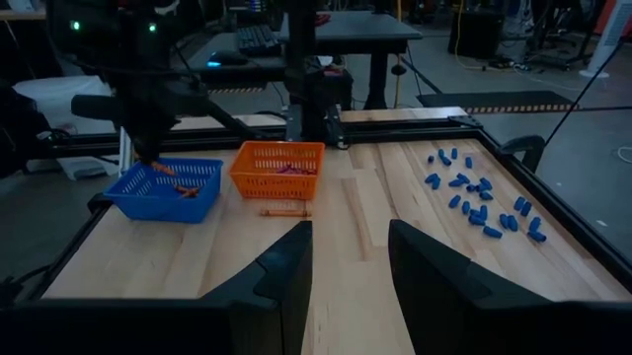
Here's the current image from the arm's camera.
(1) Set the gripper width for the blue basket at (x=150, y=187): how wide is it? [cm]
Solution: Around 16.0 centimeters across.
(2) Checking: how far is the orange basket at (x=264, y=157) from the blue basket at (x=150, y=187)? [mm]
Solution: Just about 206 millimeters.
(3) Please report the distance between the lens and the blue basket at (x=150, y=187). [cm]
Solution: The camera is 56.4 centimeters from the blue basket at (x=150, y=187).
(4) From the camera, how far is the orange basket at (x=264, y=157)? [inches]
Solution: Around 23.7 inches.
